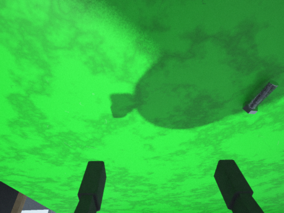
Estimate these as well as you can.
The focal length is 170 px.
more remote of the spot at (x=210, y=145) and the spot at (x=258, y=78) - The spot at (x=210, y=145).
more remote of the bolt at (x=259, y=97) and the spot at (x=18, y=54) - The bolt at (x=259, y=97).
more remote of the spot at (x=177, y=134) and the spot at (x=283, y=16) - The spot at (x=177, y=134).
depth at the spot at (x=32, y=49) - 91mm.
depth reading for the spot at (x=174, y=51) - 96mm.
